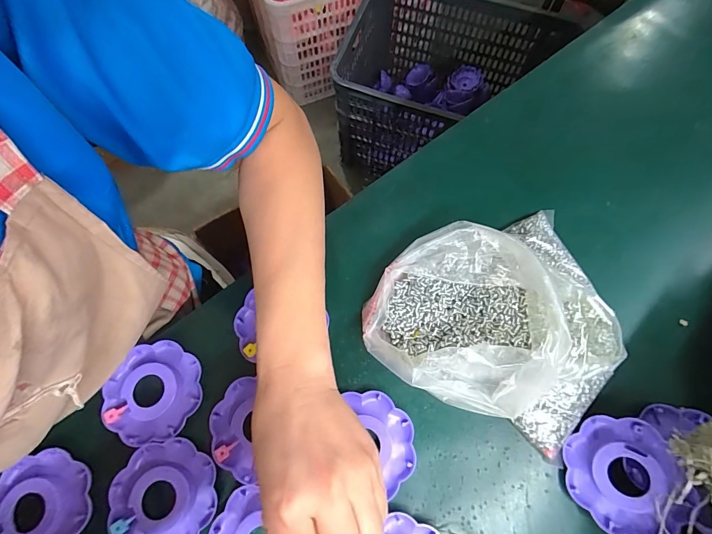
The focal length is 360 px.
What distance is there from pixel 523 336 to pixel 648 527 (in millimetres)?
162

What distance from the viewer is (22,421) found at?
25.4 centimetres

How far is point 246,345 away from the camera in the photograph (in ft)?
1.094

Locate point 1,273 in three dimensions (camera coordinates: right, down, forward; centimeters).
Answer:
(-16.9, 0.3, 17.0)

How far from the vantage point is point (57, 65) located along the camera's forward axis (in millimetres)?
170

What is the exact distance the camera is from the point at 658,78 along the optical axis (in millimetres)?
450

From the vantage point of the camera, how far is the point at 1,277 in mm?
171

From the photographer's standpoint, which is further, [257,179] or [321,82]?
[321,82]

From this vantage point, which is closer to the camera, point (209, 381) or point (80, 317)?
point (80, 317)

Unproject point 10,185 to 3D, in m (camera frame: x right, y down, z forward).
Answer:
(-0.167, -0.039, 0.173)

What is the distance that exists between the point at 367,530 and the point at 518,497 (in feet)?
0.535

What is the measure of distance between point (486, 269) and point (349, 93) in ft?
2.466

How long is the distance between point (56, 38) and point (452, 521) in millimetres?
402

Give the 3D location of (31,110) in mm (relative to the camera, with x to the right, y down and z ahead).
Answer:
(-155, -75, 171)

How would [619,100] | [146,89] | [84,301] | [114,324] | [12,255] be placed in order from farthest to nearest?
[619,100]
[114,324]
[84,301]
[146,89]
[12,255]

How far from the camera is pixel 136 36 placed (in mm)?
189

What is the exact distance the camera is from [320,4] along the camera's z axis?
40.36 inches

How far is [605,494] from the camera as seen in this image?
0.286m

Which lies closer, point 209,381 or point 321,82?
point 209,381

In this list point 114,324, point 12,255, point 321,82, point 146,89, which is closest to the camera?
point 12,255

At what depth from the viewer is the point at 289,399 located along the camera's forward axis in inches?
9.13

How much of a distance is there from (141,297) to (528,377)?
328mm

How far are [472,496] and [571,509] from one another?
0.082m
